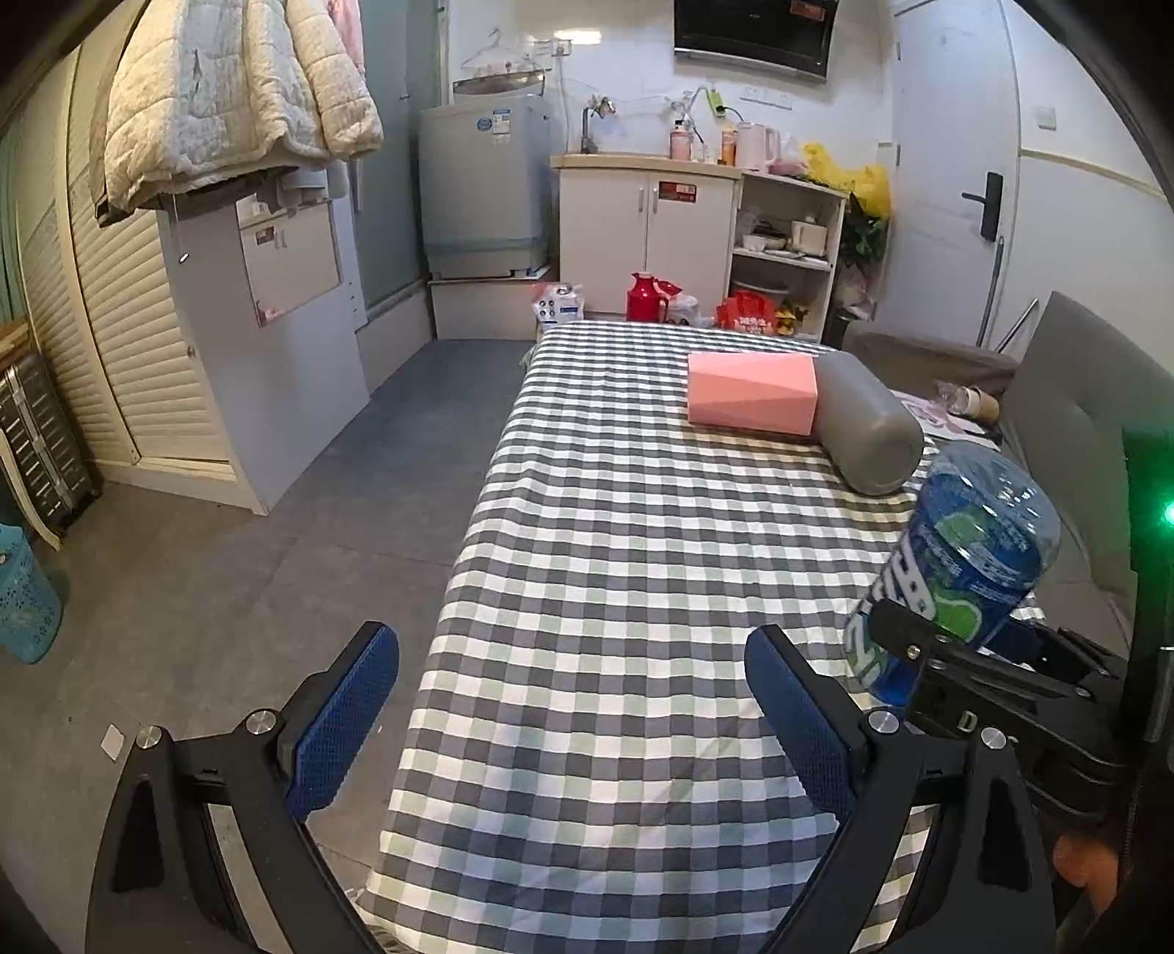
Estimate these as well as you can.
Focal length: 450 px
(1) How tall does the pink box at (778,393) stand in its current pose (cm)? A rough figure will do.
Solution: 6 cm
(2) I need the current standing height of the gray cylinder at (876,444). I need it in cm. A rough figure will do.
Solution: 6 cm
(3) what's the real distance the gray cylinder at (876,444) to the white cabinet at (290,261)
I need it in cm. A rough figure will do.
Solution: 133 cm
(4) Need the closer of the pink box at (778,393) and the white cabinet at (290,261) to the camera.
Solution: the pink box
